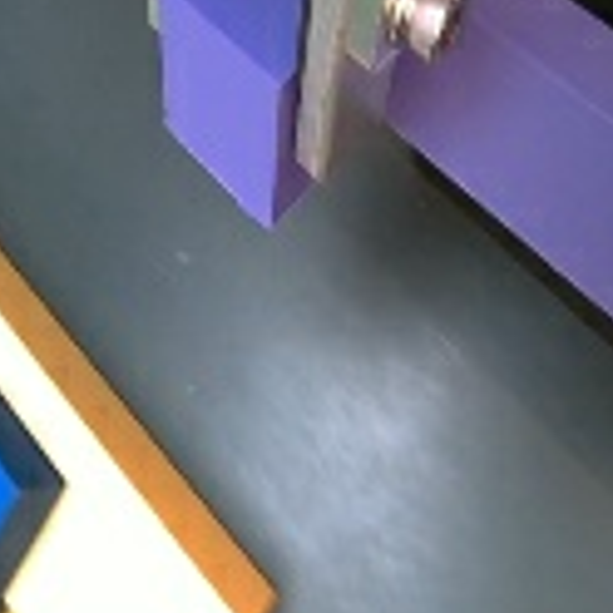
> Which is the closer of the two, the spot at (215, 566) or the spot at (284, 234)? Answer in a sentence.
Comparing the spot at (215, 566) with the spot at (284, 234), the nearer to the camera is the spot at (215, 566).
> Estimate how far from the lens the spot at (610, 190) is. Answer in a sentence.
From the viewpoint of this photo, the spot at (610, 190) is 15.1 centimetres away.
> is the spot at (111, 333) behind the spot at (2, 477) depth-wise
yep
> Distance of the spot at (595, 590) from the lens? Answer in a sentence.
In this image, the depth of the spot at (595, 590) is roughly 25.8 centimetres.
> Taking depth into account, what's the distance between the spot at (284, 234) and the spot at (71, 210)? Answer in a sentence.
distance from the spot at (284, 234) to the spot at (71, 210) is roughly 8.9 centimetres
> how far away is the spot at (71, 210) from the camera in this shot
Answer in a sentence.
In camera coordinates, the spot at (71, 210) has a depth of 30.6 centimetres.
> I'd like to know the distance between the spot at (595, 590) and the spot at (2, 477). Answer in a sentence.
The segment joining the spot at (595, 590) and the spot at (2, 477) has a length of 18.2 centimetres.
